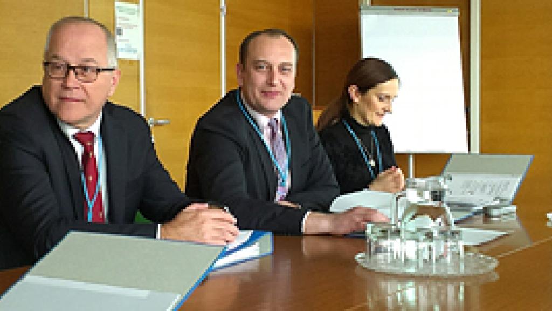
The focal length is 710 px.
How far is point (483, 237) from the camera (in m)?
2.195
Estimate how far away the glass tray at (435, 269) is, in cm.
164.6
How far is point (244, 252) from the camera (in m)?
1.832
